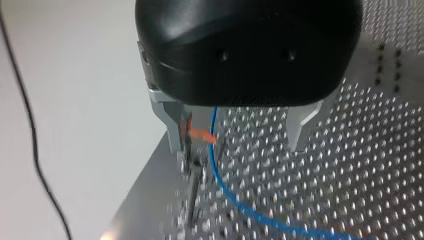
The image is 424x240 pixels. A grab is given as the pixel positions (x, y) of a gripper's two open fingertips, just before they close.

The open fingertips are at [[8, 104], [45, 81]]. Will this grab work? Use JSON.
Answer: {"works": true}

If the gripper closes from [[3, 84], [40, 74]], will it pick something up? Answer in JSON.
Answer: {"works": true}

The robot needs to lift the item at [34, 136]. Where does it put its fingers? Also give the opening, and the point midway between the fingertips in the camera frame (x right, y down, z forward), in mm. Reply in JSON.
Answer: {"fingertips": [[11, 89], [38, 82]], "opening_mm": 29, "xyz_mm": [-220, -51, 352]}

